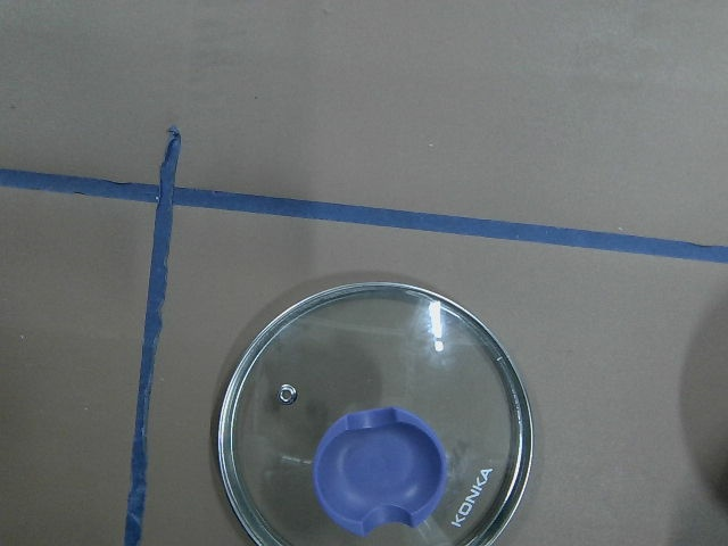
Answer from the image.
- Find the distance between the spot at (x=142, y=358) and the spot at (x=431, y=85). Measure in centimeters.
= 22.1
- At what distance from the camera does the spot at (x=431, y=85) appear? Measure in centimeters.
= 29.7
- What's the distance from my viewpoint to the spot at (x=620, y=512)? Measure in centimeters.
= 30.4
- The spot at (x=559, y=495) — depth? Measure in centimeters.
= 30.3
